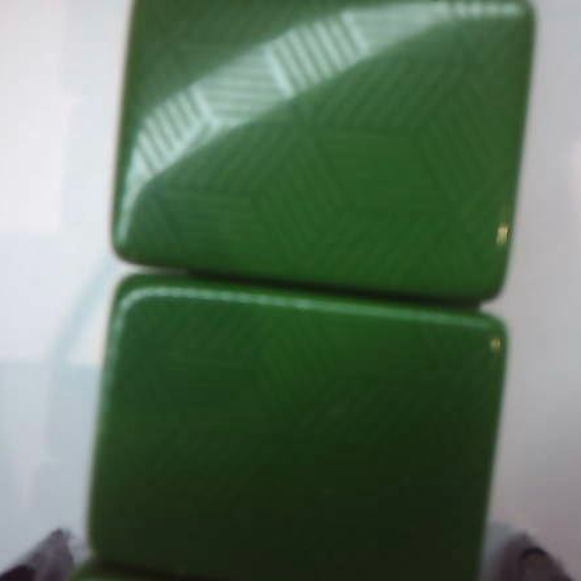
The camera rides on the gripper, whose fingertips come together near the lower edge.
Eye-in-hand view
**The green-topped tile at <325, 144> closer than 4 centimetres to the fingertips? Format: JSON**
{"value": false}

